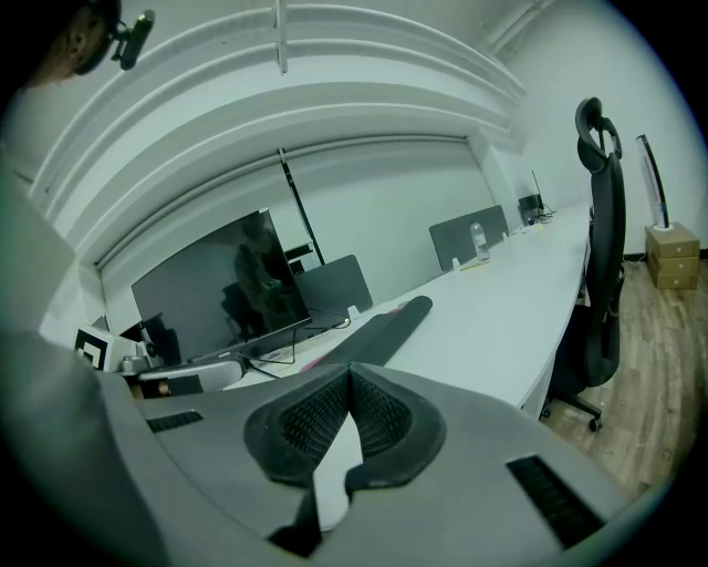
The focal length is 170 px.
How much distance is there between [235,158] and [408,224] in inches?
44.86

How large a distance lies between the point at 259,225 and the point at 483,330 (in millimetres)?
614

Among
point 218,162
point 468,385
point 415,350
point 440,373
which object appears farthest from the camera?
point 218,162

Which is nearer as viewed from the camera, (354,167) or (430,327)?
(430,327)

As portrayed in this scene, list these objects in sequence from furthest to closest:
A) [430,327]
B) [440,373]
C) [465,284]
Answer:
1. [465,284]
2. [430,327]
3. [440,373]

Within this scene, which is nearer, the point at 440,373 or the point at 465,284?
the point at 440,373

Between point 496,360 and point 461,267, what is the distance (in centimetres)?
67.7

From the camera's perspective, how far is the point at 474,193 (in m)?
1.183

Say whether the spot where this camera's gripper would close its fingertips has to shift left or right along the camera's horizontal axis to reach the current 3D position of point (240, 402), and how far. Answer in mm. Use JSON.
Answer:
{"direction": "left", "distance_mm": 38}

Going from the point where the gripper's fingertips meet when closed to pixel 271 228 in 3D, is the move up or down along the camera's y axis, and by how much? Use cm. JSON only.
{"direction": "up", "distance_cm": 20.0}

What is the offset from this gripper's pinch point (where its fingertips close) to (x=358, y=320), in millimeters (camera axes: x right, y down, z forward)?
(31, 103, 529)

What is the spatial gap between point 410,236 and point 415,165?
22.54 inches

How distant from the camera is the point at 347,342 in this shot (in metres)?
0.484

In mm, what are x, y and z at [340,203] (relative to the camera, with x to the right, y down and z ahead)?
(-75, -459, 943)

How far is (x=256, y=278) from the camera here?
1.437 feet

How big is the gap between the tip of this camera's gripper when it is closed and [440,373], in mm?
229

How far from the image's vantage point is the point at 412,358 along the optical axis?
0.313m

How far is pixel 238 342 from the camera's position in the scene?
43.4 centimetres

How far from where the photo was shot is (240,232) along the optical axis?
42.0 cm

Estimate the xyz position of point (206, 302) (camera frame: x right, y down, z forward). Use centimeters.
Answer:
(-44.5, 6.9, 41.1)

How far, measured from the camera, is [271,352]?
1.918 feet

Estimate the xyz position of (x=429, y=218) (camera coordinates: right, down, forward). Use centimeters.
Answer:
(53.6, -42.9, 106.7)

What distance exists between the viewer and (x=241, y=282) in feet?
1.412

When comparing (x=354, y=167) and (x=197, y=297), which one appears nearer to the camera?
(x=197, y=297)

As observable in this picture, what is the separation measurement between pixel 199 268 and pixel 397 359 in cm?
59.6

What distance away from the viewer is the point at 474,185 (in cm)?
118.8

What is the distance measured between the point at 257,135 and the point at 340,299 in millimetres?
960
